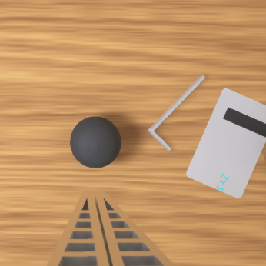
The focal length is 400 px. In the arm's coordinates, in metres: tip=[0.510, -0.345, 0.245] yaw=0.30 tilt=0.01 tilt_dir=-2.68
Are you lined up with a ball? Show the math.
Ball: pixel (95, 142)
Where the gripper would land: (83, 142)
Gap right in the image ≈ 0.009 m
Gap up in the image ≈ 0.000 m
Image right, in the arm's axes = (cos(yaw), sin(yaw)) = (cos(0.30), sin(0.30)) = (0.955, 0.296)
Image up, in the arm's axes = (-sin(yaw), cos(yaw)) = (-0.296, 0.955)
Move = gap right * image right + gap up * image up = 0.009 * (0.955, 0.296) + 0.000 * (-0.296, 0.955) = (0.009, 0.003) m
Target = tip + move = (0.510, -0.345) + (0.009, 0.003) = (0.519, -0.342) m
Length of the move = sqrt(0.009^2 + 0.003^2) = 0.009 m
Lined up (within 0.02 m)? 0.009 < 0.02, so yes
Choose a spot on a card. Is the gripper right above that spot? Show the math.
Card: pixel (231, 143)
Where the gripper would land: (83, 142)
Gap right in the image ≈ 0.133 m
Gap up in the image ≈ -0.008 m
Image right, in the arm's axes = (cos(yaw), sin(yaw)) = (cos(0.30), sin(0.30)) = (0.955, 0.296)
Image up, in the arm's axes = (-sin(yaw), cos(yaw)) = (-0.296, 0.955)
Move = gap right * image right + gap up * image up = 0.133 * (0.955, 0.296) + (-0.008) * (-0.296, 0.955) = (0.129, 0.032) m
Target = tip + move = (0.510, -0.345) + (0.129, 0.032) = (0.639, -0.313) m
Length of the move = sqrt(0.129^2 + 0.032^2) = 0.133 m
Lined up (within 0.02 m)? 0.133 >= 0.02, so no
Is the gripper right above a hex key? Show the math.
Hex key: pixel (171, 111)
Where the gripper would land: (83, 142)
Gap right in the image ≈ 0.078 m
Gap up in the image ≈ 0.022 m
Image right, in the arm's axes = (cos(yaw), sin(yaw)) = (cos(0.30), sin(0.30)) = (0.955, 0.296)
Image up, in the arm's axes = (-sin(yaw), cos(yaw)) = (-0.296, 0.955)
Move = gap right * image right + gap up * image up = 0.078 * (0.955, 0.296) + 0.022 * (-0.296, 0.955) = (0.068, 0.044) m
Target = tip + move = (0.510, -0.345) + (0.068, 0.044) = (0.578, -0.301) m
Length of the move = sqrt(0.068^2 + 0.044^2) = 0.081 m
Lined up (within 0.02 m)? 0.081 >= 0.02, so no
